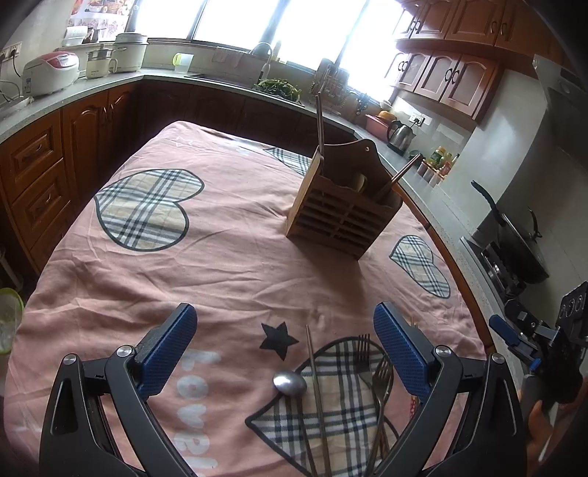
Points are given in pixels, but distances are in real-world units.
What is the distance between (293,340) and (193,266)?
14.7 centimetres

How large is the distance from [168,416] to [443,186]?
129.6 centimetres

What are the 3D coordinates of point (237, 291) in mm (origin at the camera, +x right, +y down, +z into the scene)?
(-53, 60, 257)

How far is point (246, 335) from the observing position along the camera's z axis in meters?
0.221

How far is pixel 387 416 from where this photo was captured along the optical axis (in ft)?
0.634

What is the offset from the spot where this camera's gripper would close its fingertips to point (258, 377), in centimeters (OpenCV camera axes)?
(-2.4, 10.1, 6.6)

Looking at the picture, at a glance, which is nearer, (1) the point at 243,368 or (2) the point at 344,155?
(1) the point at 243,368

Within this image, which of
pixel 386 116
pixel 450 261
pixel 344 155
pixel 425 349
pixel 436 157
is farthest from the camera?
pixel 386 116

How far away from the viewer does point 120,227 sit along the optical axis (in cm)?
25.0

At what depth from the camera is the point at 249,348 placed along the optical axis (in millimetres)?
213

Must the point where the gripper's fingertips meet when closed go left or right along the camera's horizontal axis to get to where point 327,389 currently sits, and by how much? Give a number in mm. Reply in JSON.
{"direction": "right", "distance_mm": 49}

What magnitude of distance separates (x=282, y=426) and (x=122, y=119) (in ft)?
5.043

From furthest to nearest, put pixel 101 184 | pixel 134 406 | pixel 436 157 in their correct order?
pixel 436 157 > pixel 101 184 > pixel 134 406

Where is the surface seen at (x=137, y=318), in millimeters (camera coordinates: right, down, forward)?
(-148, 79, 187)

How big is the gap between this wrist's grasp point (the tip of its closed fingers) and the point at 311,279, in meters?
0.194

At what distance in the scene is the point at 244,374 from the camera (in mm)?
193

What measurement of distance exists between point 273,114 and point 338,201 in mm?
1171

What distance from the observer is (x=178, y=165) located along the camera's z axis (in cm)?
39.7

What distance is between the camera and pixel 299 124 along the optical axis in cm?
128.9

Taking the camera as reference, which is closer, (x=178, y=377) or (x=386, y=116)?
(x=178, y=377)

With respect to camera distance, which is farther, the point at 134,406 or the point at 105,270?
the point at 105,270

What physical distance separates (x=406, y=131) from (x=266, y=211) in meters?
1.484

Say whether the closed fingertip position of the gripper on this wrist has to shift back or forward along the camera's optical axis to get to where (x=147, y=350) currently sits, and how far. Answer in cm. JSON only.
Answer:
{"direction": "back", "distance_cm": 6.3}

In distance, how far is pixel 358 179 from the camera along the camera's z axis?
1.053ft

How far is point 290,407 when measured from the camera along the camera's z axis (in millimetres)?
181

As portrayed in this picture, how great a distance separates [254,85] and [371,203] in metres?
1.550

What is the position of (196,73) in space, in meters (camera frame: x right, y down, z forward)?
(-0.657, -1.263, 1.278)
